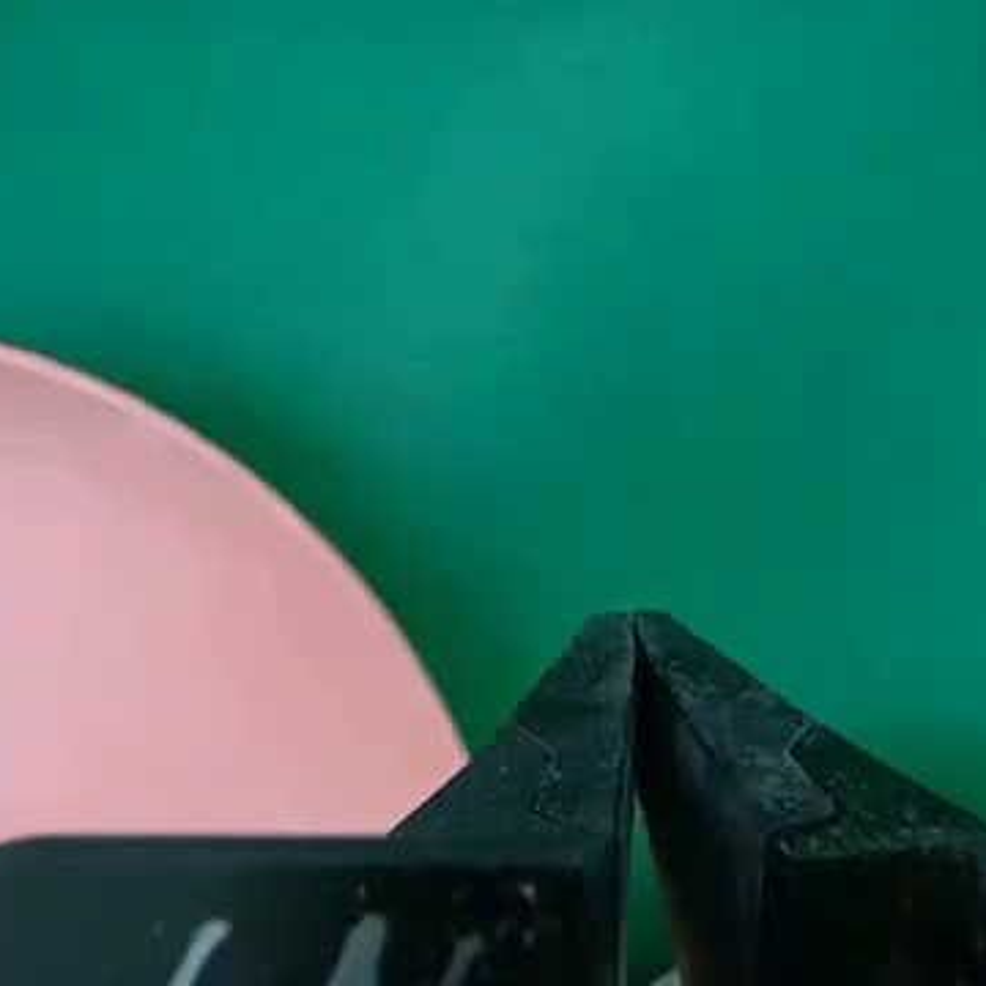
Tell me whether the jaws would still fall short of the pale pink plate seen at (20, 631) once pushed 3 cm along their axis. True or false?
true
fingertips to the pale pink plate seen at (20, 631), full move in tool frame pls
left by 10.4 cm, down by 2.0 cm, forward by 4.3 cm
